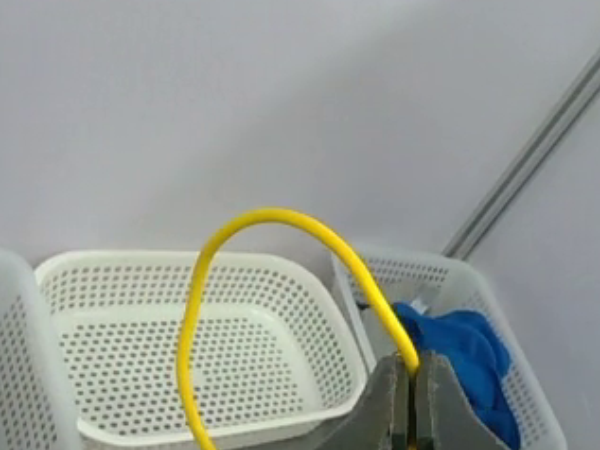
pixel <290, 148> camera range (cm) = 84.1
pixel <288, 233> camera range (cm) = 95.1
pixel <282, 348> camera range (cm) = 95.8
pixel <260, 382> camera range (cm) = 90.4
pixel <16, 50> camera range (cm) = 64.1
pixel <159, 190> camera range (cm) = 81.2
